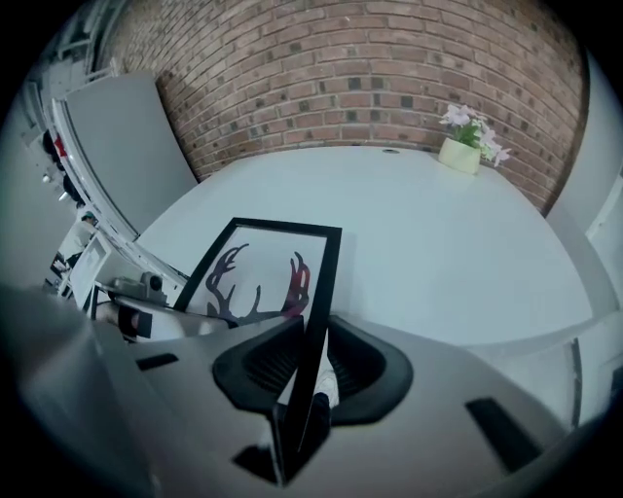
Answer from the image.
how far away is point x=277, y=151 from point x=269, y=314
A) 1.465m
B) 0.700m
B)
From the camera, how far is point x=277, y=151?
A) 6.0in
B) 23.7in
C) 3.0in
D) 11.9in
B)
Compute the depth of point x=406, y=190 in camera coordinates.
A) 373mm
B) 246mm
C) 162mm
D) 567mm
B)
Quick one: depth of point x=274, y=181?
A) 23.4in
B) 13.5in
B)
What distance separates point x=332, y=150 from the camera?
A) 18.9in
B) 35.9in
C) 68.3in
A)
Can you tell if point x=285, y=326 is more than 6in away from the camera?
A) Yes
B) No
B)
